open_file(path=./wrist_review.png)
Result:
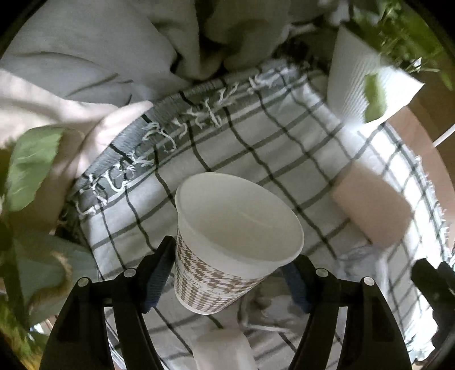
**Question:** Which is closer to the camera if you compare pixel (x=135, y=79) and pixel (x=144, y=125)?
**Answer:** The nearer one is pixel (x=135, y=79).

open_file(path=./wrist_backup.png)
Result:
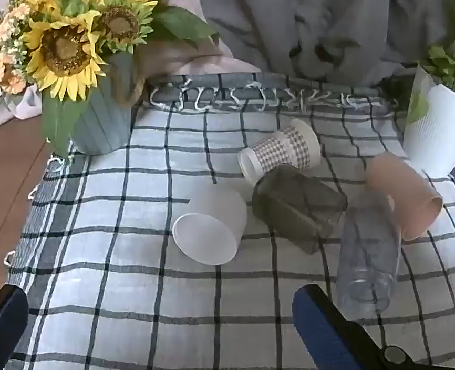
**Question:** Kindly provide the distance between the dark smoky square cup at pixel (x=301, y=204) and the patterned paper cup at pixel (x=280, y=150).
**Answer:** roughly 9.0 centimeters

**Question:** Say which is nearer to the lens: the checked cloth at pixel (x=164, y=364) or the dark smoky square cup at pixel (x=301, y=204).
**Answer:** It looks like the checked cloth is nearer.

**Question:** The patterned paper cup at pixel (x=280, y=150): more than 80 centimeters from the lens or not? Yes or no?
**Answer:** no

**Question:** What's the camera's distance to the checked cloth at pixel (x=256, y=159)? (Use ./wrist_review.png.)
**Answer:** Depth: 23.2 centimeters.

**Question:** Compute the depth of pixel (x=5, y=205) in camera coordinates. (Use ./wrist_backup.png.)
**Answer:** It's about 39.0 centimeters away.

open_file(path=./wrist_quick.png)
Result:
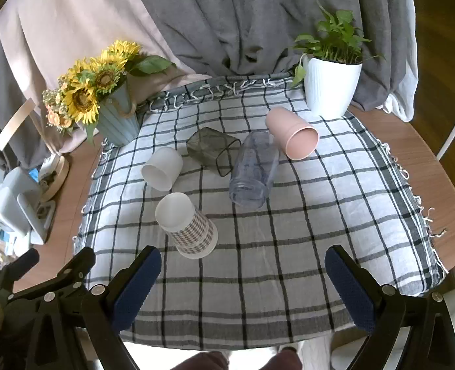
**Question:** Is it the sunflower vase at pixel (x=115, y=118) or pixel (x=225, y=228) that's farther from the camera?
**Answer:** the sunflower vase at pixel (x=115, y=118)

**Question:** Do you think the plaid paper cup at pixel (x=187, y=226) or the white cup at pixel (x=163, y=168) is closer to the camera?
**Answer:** The plaid paper cup, it seems.

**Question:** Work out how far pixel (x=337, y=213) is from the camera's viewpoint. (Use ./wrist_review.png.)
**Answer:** The depth is 20.0 centimeters.

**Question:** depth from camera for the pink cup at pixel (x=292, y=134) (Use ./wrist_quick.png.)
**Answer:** It's about 32.7 centimeters away.

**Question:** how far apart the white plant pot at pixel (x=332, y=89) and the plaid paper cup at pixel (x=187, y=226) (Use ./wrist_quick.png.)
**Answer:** 40.2 centimeters or so.

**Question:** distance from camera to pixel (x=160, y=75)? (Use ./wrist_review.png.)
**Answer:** 17.0 centimeters, roughly.

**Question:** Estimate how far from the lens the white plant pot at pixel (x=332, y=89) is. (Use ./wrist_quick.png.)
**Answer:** The camera is 36.6 centimeters from the white plant pot at pixel (x=332, y=89).

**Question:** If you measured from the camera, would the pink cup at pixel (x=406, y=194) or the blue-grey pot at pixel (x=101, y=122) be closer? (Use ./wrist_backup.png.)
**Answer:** The closer one is the pink cup.

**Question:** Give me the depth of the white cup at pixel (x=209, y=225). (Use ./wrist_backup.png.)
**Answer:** I'd say 31.2 centimeters.

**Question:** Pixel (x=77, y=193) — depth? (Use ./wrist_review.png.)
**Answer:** 20.4 centimeters from the camera.

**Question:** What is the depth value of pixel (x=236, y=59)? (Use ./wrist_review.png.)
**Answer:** It's 20.6 centimeters away.

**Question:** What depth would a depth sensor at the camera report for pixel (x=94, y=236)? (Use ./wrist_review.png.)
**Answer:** Pixel (x=94, y=236) sits about 22.3 centimeters away.

